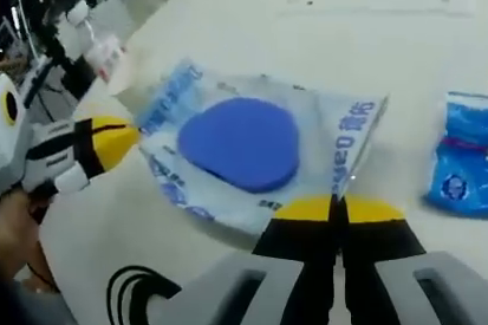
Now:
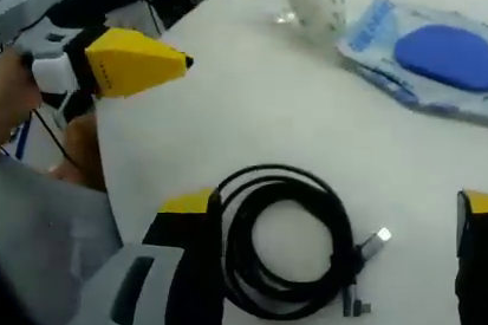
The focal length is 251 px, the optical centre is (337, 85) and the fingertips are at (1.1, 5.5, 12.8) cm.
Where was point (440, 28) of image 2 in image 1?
[238, 103]
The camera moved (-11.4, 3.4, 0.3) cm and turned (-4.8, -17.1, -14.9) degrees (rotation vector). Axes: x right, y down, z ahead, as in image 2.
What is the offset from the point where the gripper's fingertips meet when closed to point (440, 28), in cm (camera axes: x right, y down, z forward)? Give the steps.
Match in image 1: (238, 103)
Lens distortion: too large to triangulate
Estimated depth ~ 24.5 cm
Right of the camera ~ 10.9 cm
Down from the camera ~ -6.0 cm
Offset = (right, down, depth) - fingertips = (10.9, -6.0, 24.5) - (1.1, 5.5, 12.8) = (9.8, -11.5, 11.7) cm
Between the fingers? no
